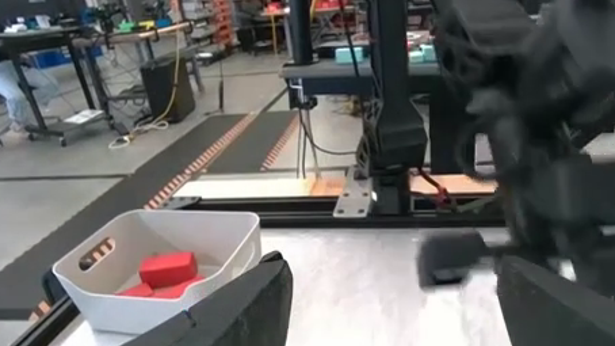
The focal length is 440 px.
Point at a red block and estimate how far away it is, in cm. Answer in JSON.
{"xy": [168, 269], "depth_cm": 53.2}
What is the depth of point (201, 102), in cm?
504.3
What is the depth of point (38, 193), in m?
3.164
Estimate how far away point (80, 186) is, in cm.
320.6
